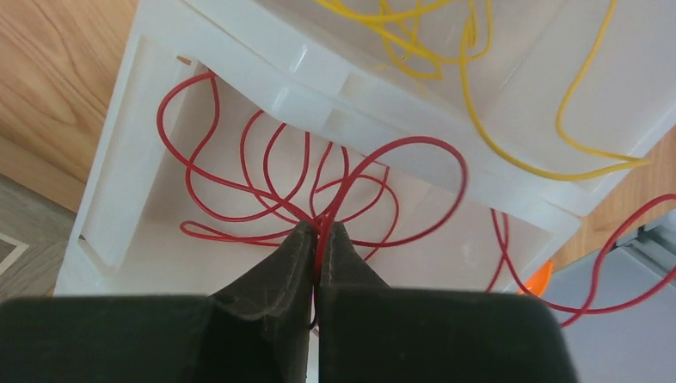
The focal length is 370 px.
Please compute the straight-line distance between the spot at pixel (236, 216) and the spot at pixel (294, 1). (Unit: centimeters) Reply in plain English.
From the spot at pixel (236, 216) to the spot at pixel (294, 1) it is 11.0 centimeters.
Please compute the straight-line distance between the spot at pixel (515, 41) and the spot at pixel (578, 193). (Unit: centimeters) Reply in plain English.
From the spot at pixel (515, 41) to the spot at pixel (578, 193) it is 8.6 centimeters.
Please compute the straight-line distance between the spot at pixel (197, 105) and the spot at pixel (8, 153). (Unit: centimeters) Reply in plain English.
From the spot at pixel (197, 105) to the spot at pixel (8, 153) it is 7.7 centimeters.
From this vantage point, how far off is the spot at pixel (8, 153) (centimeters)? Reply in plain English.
From the lens, the spot at pixel (8, 153) is about 14.5 centimeters away.
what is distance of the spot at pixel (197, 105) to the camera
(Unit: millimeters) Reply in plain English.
In this image, the depth of the spot at pixel (197, 105) is roughly 159 millimeters.
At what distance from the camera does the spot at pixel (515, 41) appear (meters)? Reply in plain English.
The distance between the lens and the spot at pixel (515, 41) is 0.187 meters.
